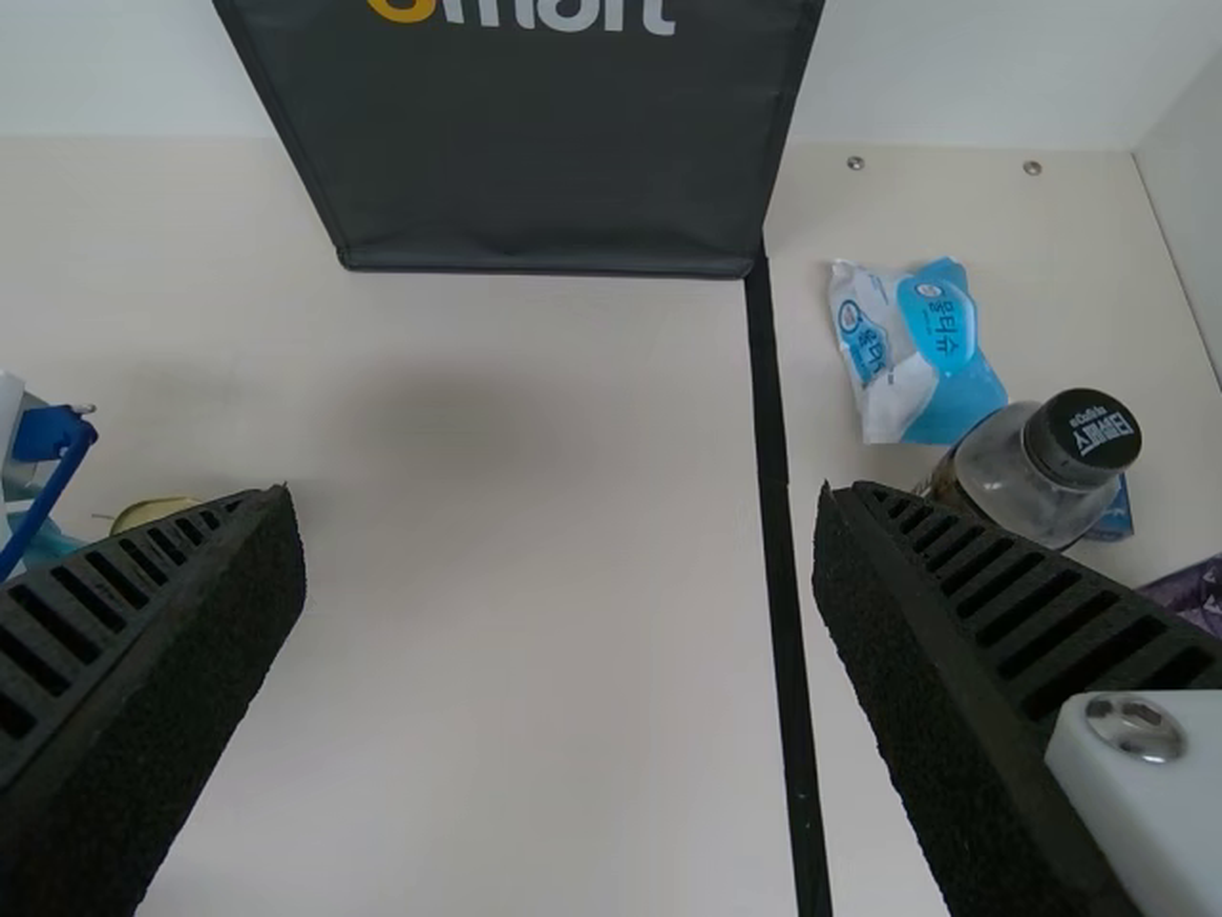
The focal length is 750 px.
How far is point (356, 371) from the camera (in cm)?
50.3
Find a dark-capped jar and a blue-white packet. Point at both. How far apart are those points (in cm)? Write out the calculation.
Dark-capped jar: pixel (1041, 469), depth ≈ 31.6 cm
Blue-white packet: pixel (915, 354), depth ≈ 43.9 cm
Gap across the image ≈ 6.6 cm
Depth gap = 43.9 − 31.6 = 12.3 cm
Total distance = √(gap across the image² + depth gap²) = √(6.6² + 12.3²) = 14.0 cm
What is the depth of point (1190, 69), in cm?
53.2
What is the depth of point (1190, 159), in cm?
54.0
